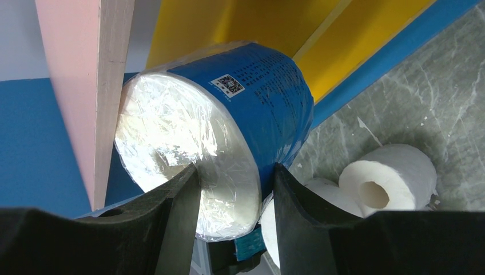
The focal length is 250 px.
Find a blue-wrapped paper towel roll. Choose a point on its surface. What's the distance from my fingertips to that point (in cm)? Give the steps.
Where the fingertips would meet: pixel (237, 167), depth ≈ 14.9 cm
Blue-wrapped paper towel roll: pixel (216, 109), depth ≈ 11.3 cm
Ahead = object depth − fingertip depth = 11.3 − 14.9 = -3.6 cm
Right of the fingertips ≈ -0.8 cm
Down from the fingertips ≈ -3.1 cm
Distance = √(ahead² + right² + down²) = √((-3.6)² + (-0.8)² + (-3.1)²) = 4.8 cm
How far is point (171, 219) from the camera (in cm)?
8.6
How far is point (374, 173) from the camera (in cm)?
33.6
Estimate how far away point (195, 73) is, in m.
0.123
